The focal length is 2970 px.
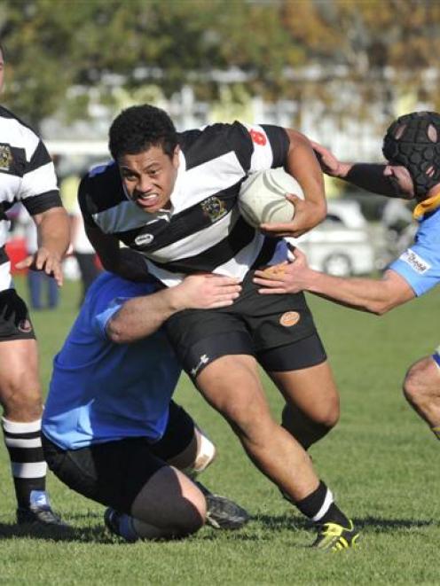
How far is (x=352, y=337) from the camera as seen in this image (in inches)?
1622

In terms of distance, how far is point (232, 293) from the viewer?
44.7ft

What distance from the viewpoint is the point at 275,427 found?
13.2 metres

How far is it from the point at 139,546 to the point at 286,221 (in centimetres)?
182

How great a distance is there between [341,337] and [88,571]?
94.0 ft

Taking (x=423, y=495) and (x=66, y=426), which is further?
(x=423, y=495)

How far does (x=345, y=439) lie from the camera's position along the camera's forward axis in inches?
927

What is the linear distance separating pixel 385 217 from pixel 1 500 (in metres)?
56.7

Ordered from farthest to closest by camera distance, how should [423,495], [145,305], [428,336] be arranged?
[428,336] → [423,495] → [145,305]

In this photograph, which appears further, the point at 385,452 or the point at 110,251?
the point at 385,452

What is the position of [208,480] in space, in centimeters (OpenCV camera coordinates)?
(-8, 123, 1947)

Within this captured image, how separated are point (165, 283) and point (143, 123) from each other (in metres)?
1.22

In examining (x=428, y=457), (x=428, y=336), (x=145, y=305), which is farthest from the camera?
(x=428, y=336)

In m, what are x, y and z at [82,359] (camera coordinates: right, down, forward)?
(-0.67, 0.32, 14.46)

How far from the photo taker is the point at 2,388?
50.2 ft

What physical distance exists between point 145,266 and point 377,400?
1391 centimetres

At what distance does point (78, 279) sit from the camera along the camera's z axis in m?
70.5

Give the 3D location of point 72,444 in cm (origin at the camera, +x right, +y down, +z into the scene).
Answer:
(-72, 74, 1450)

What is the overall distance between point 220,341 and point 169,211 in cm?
64

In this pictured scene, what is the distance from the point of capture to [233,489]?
741 inches

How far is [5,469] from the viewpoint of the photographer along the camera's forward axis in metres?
20.1

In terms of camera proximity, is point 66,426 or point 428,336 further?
point 428,336

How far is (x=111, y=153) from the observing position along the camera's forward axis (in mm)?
13164
